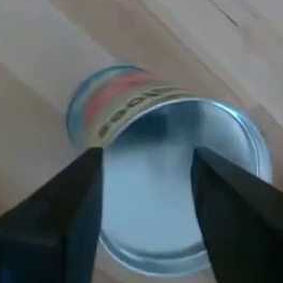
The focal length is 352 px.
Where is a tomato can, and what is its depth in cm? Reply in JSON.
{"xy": [171, 176], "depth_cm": 12.9}
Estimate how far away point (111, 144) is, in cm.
12.0
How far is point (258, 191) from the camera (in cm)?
7.4
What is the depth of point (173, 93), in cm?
12.5
